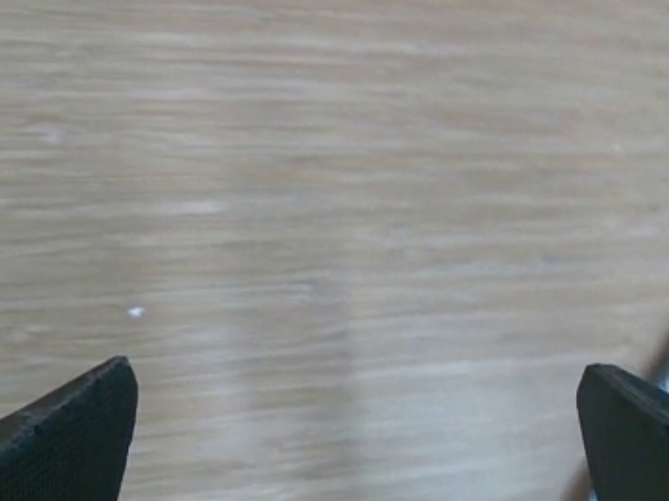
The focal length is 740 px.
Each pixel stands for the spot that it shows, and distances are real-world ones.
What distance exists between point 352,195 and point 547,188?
9.1 centimetres

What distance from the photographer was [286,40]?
1.024 feet

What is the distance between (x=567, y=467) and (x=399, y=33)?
0.661 ft

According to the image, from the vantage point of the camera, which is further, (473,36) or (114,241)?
(473,36)

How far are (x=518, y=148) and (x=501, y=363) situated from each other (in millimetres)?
96

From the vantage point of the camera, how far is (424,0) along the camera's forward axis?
0.331 m

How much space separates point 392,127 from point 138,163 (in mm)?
104

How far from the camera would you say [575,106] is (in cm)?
34.1

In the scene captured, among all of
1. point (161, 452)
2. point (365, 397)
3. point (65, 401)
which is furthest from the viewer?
point (365, 397)

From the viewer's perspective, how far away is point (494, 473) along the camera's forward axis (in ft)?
0.988

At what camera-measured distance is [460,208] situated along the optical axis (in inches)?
12.53

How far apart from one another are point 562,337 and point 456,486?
0.081m

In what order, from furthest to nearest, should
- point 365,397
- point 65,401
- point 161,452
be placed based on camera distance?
1. point 365,397
2. point 161,452
3. point 65,401

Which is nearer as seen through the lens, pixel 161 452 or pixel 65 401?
pixel 65 401

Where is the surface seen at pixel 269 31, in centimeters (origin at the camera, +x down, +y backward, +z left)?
(-8.9, -31.1, 2.6)

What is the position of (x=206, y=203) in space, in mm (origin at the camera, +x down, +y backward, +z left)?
(-18, -293, 49)

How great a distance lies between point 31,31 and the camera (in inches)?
11.34

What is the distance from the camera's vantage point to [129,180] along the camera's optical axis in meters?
0.287

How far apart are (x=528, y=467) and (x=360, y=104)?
0.169 meters

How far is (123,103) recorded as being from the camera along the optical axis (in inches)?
11.48

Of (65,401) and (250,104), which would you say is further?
(250,104)

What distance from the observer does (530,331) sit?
0.316 metres

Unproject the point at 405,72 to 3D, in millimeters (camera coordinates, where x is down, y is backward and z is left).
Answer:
(-76, -323, -31)
